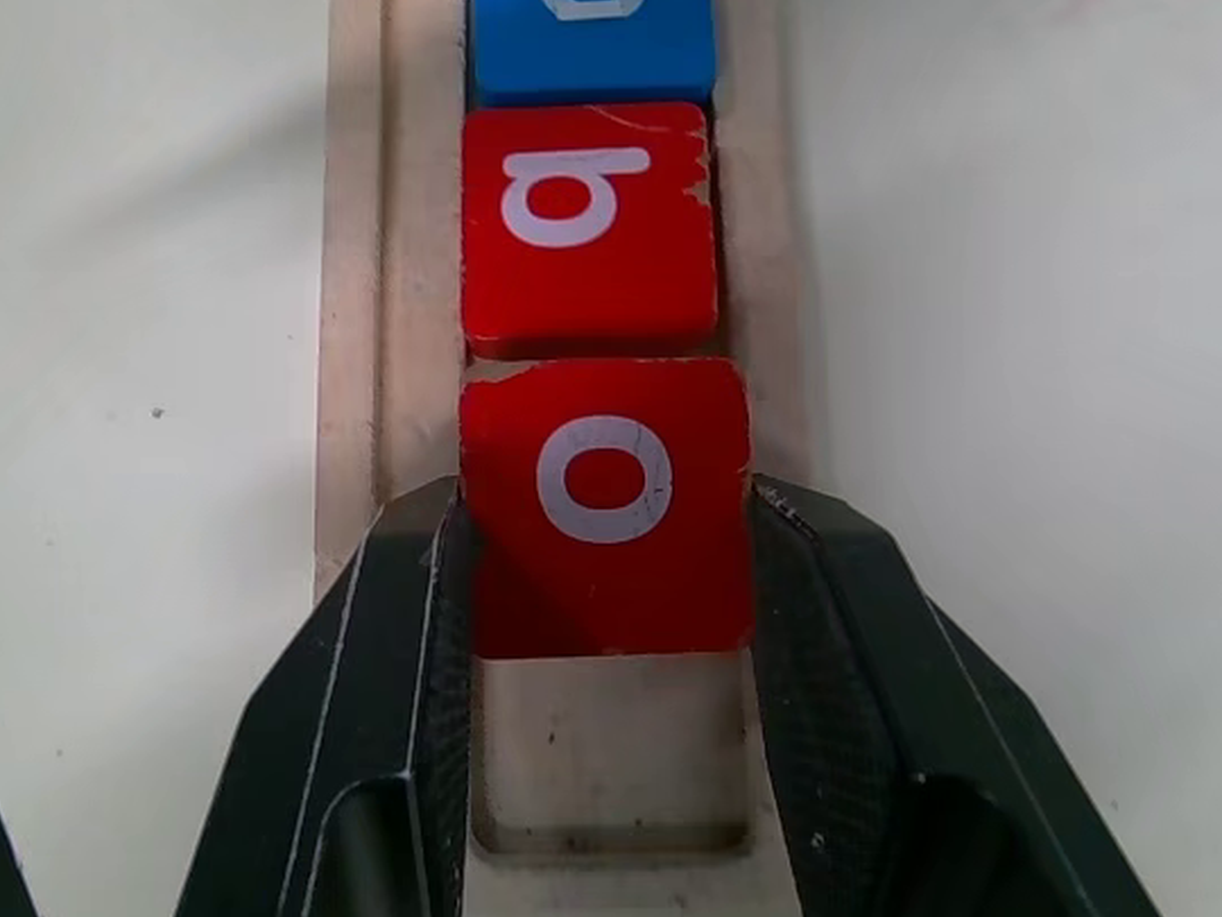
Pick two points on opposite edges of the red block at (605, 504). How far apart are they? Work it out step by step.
True size ~ 3.1 cm
Endpoints: (601, 361), (611, 653)
Apparent size = sqrt((611 - 601)**2 + (653 - 361)**2) = 292 px
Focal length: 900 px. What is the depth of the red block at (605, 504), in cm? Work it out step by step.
Depth = focal length * true size / apparent size = 900 * 3.1 / 292 = 9.6 cm
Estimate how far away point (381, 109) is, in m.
0.130
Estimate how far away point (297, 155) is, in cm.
14.4
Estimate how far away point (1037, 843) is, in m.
0.056
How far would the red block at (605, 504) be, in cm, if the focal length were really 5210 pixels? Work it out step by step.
Depth = focal length * true size / apparent size = 5210 * 3.1 / 292 = 55.3 cm
